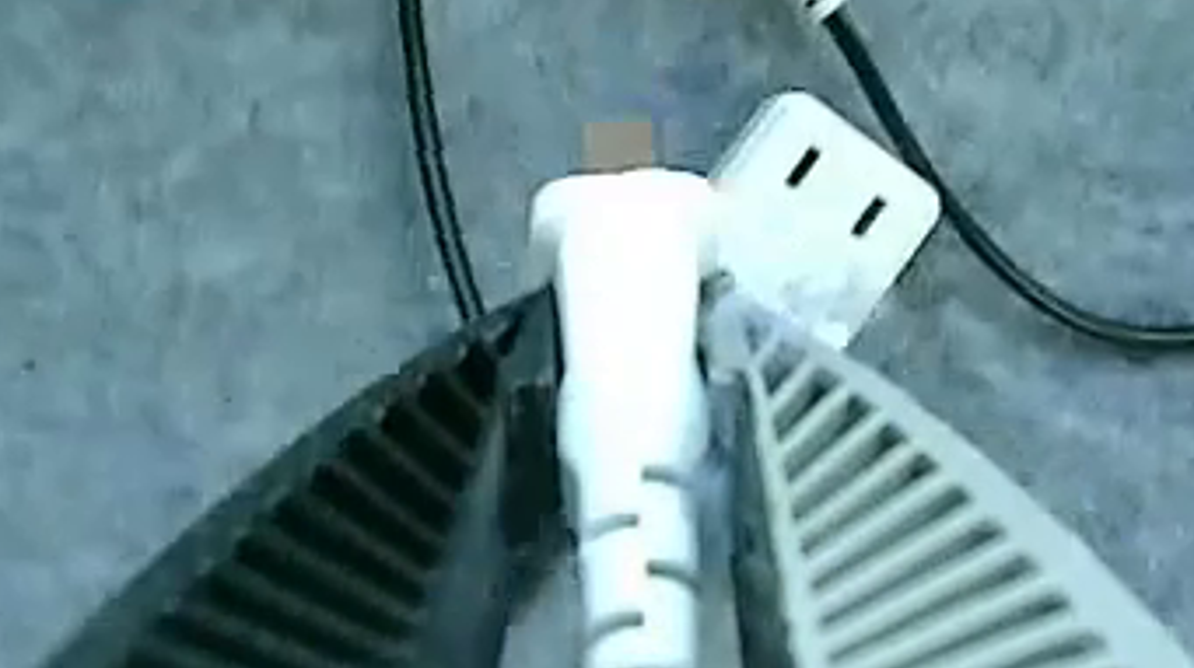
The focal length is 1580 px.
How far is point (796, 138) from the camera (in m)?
0.223
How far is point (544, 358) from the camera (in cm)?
12.3
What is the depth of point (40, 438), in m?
0.224
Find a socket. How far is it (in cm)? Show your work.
Location: (828, 211)
Endpoints: (721, 153), (892, 281)
Size in pixels = sqrt((892 - 721)^2 + (281 - 153)^2) = 214 px
Actual size ≈ 3.0 cm
Distance = focal length * actual size / size in pixels = 1580 * 3.0 / 214 = 22.1 cm
